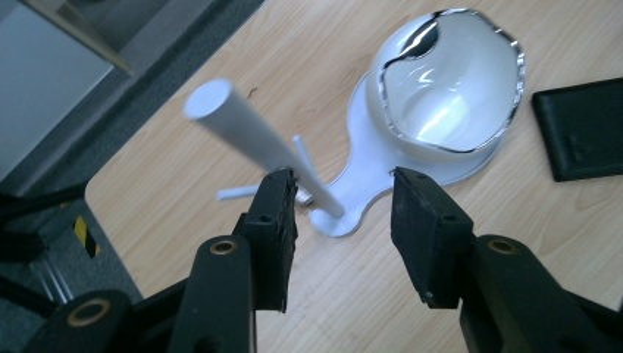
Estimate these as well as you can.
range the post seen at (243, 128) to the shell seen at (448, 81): 28.1 cm.
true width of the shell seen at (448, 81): 12.8 cm.
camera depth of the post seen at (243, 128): 13.9 cm.
